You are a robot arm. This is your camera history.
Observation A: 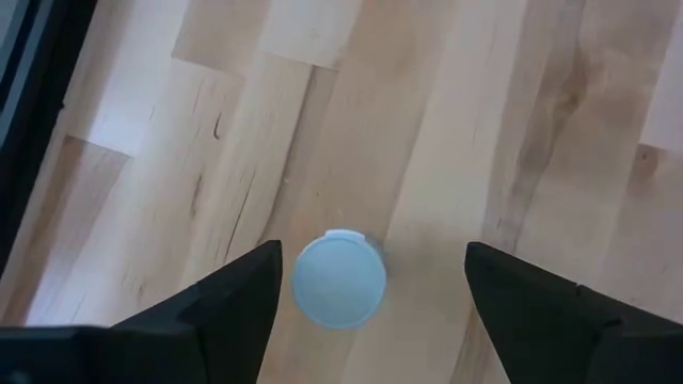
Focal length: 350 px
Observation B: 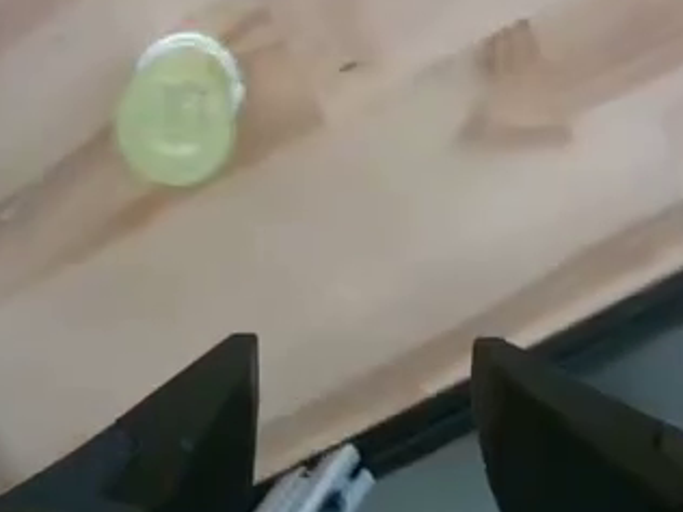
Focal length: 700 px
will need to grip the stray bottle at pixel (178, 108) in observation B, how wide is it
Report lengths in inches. 1.2 in.
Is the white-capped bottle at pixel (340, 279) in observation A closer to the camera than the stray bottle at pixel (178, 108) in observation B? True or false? True.
